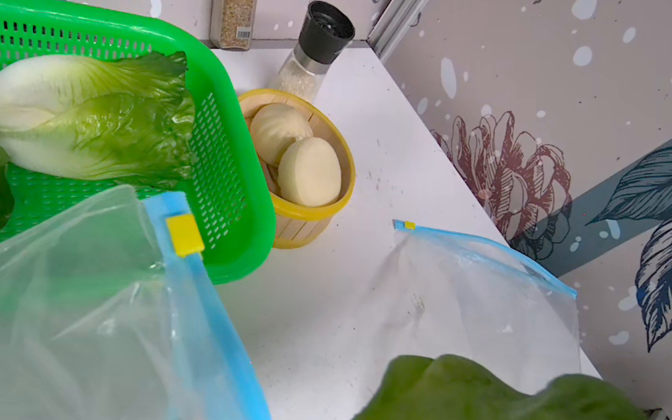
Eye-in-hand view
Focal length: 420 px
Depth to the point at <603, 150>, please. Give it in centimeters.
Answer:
69
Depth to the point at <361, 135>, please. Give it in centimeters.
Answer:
67
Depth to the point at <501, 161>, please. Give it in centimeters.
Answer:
79
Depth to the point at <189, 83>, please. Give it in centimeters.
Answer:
44
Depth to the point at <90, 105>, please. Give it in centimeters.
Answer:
33
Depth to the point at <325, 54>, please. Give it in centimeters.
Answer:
53
